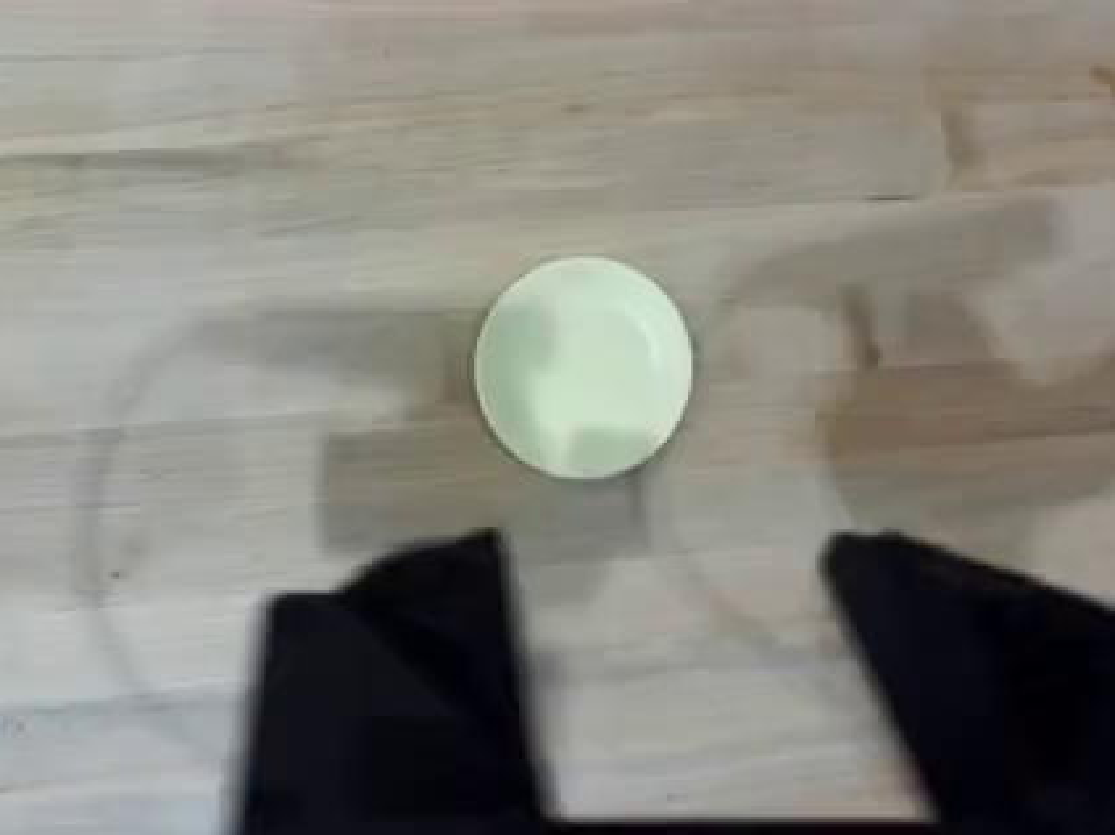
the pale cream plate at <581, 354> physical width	114 millimetres
